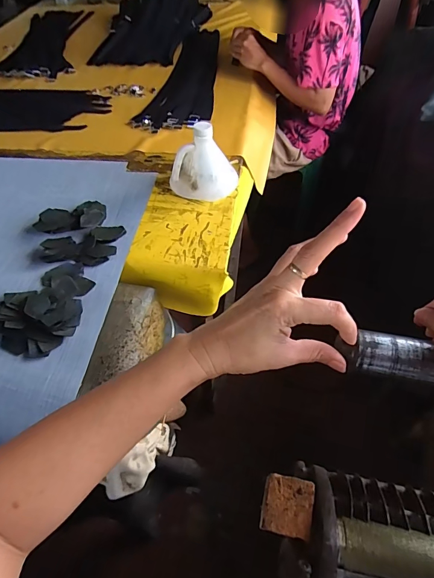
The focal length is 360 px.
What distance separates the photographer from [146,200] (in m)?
0.833

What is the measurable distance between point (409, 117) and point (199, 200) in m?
0.872

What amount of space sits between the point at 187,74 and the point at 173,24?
0.525 meters

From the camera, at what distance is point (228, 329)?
0.292m

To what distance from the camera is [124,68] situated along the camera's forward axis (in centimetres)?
138.3

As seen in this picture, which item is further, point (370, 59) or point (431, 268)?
point (370, 59)

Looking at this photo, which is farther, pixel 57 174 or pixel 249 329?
pixel 57 174

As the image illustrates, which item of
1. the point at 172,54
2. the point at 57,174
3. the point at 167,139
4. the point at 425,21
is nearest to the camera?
the point at 57,174

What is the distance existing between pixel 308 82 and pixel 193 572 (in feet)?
5.040

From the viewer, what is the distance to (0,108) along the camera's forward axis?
1.127m

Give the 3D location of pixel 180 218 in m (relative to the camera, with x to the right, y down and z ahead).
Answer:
(-0.079, -0.152, 0.786)

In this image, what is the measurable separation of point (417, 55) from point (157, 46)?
38.87 inches

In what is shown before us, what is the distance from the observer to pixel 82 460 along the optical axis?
267mm

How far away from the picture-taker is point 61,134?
1036mm

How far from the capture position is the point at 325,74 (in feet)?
3.720

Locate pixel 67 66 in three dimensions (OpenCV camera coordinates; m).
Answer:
(-0.567, -0.847, 1.382)

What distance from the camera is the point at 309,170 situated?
1525 millimetres

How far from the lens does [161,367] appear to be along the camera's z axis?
0.287m

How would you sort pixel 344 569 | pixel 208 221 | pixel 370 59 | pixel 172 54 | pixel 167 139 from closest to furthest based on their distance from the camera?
1. pixel 344 569
2. pixel 208 221
3. pixel 167 139
4. pixel 172 54
5. pixel 370 59

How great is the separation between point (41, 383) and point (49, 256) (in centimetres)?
24.2

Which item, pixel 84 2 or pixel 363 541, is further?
pixel 84 2

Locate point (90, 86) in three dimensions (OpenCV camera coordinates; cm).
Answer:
(-45.2, -72.2, 129.4)

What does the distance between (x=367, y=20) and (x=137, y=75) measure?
148.2cm
